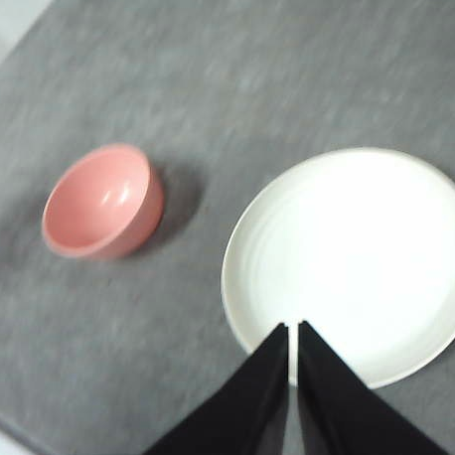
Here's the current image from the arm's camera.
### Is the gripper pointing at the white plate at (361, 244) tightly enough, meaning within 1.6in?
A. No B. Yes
A

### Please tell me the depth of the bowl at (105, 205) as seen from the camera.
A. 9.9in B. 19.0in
B

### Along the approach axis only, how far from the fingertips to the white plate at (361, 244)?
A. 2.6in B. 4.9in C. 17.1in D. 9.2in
D

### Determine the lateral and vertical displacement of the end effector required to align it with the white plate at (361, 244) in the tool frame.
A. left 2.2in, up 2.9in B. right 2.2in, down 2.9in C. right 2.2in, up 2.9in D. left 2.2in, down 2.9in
B

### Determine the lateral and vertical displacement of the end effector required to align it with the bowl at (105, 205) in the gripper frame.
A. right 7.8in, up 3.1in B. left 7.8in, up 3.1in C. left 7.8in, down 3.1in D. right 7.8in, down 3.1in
C

